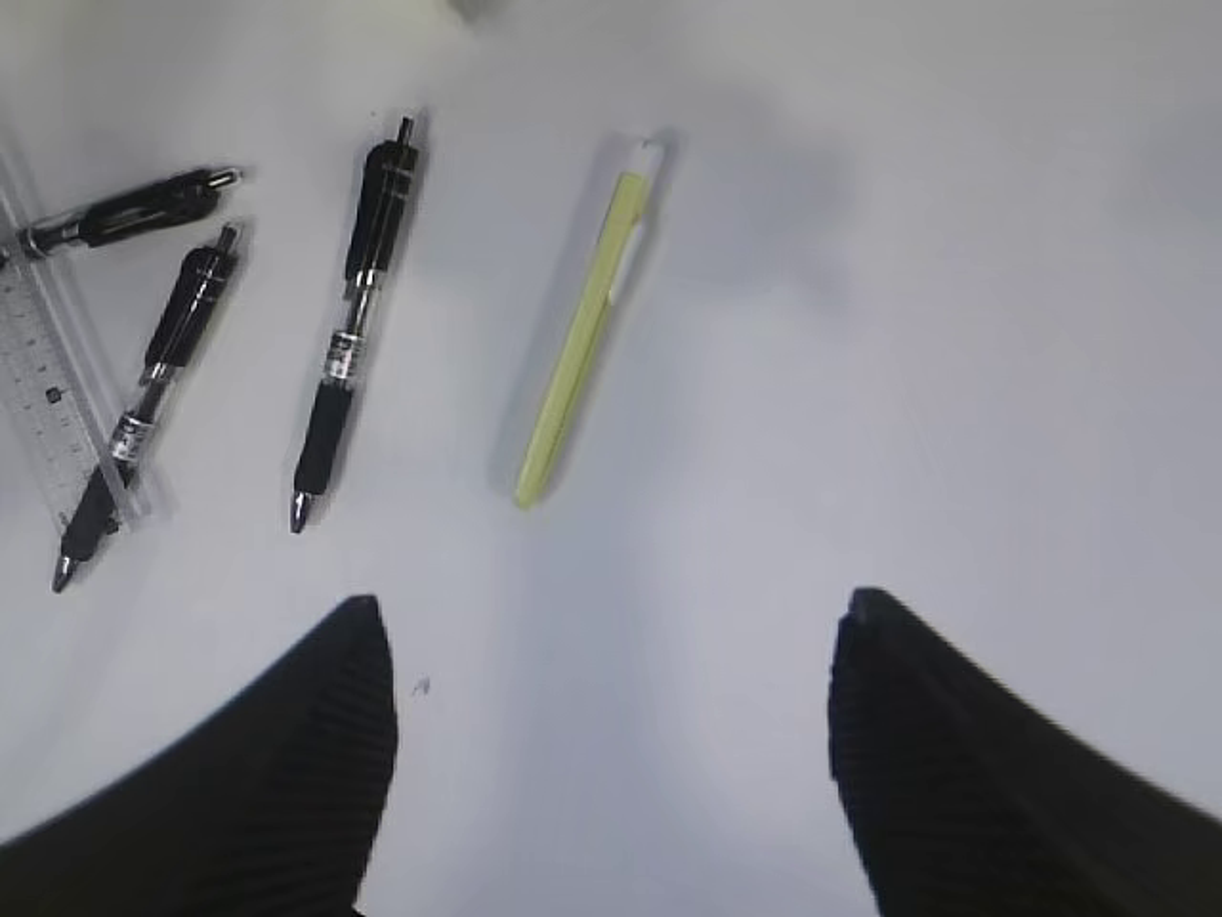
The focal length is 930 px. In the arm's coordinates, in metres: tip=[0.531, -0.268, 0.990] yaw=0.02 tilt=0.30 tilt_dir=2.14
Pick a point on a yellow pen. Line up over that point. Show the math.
Yellow pen: pixel (621, 234)
Where the gripper would land: (685, 396)
Gap right in the picture ≈ -0.021 m
Gap up in the picture ≈ 0.053 m
Picture right, in the arm's axes = (cos(yaw), sin(yaw)) = (cos(0.02), sin(0.02)) = (1.000, 0.020)
Picture up, in the arm's axes = (-sin(yaw), cos(yaw)) = (-0.020, 1.000)
Move = gap right · picture right + gap up · picture up = -0.021 · (1.000, 0.020) + 0.053 · (-0.020, 1.000) = (-0.022, 0.053) m
Target = tip + move = (0.531, -0.268) + (-0.022, 0.053) = (0.509, -0.215) m
Distance to move = √((-0.022)² + 0.053²) = 0.057 m
Lined up already (within 0.02 m)? 0.057 ≥ 0.02, so no
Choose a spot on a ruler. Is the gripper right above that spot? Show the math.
Ruler: pixel (44, 392)
Where the gripper would land: (685, 396)
Gap right in the picture ≈ -0.233 m
Gap up in the picture ≈ -0.003 m
Picture right, in the arm's axes = (cos(yaw), sin(yaw)) = (cos(0.02), sin(0.02)) = (1.000, 0.020)
Picture up, in the arm's axes = (-sin(yaw), cos(yaw)) = (-0.020, 1.000)
Move = gap right · picture right + gap up · picture up = -0.233 · (1.000, 0.020) + (-0.003) · (-0.020, 1.000) = (-0.233, -0.008) m
Target = tip + move = (0.531, -0.268) + (-0.233, -0.008) = (0.298, -0.276) m
Distance to move = √((-0.233)² + (-0.008)²) = 0.233 m
Lined up (within 0.02 m)? 0.233 ≥ 0.02, so no
